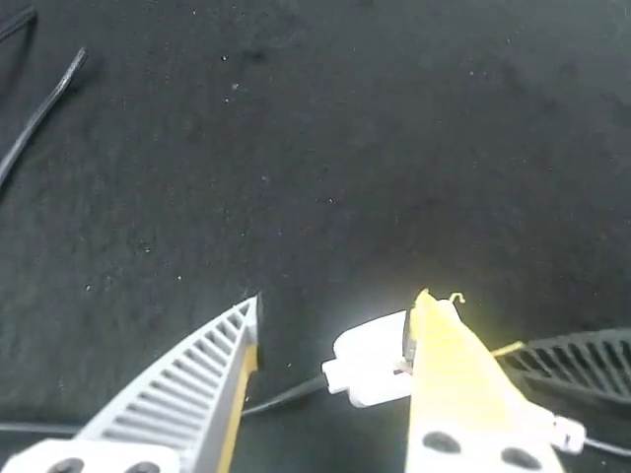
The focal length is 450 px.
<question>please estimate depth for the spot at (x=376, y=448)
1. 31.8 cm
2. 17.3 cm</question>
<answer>2</answer>
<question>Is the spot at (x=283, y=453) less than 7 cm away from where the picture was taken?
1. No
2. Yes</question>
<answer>1</answer>
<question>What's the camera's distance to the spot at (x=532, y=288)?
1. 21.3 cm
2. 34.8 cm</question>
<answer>1</answer>
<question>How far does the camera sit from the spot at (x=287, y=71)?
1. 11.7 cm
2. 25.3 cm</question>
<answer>2</answer>
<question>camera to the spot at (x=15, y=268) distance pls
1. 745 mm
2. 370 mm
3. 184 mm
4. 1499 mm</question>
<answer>3</answer>
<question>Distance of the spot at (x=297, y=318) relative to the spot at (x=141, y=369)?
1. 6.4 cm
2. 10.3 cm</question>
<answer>1</answer>
